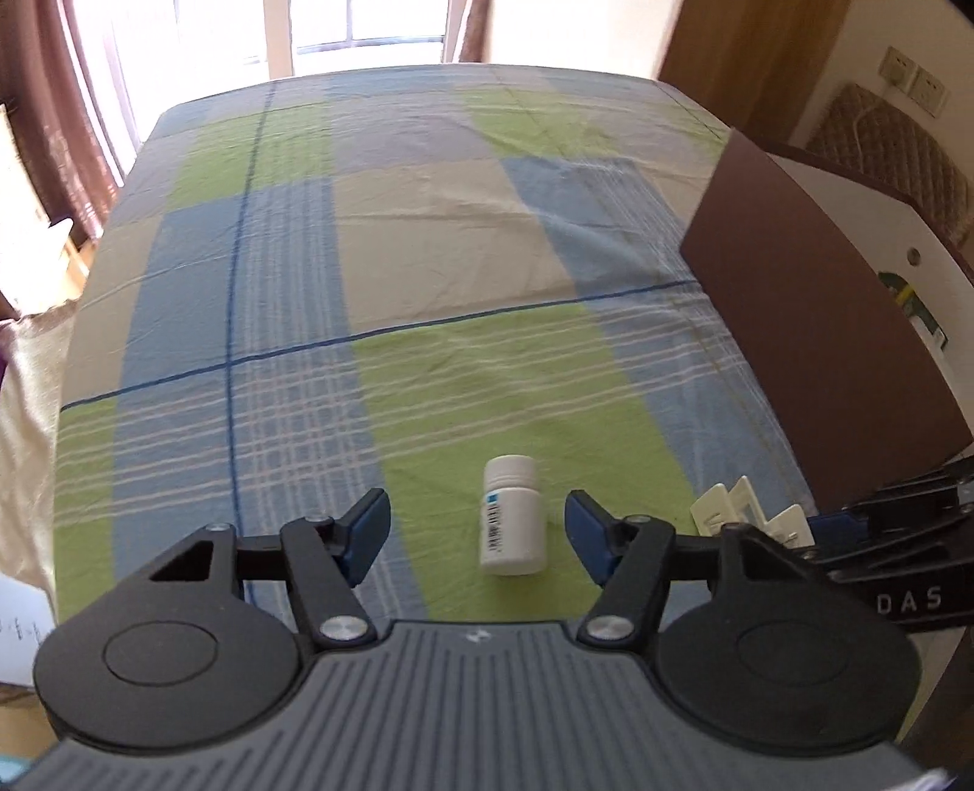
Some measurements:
Operator: teleop here, will the white pill bottle fit between the pads at 10 millimetres open? (yes/no)
Robot: no
Operator: Length of the white pill bottle (longest side)?
Robot: 50 millimetres
Operator: Distance of the white pill bottle from the lens?
Robot: 171 millimetres
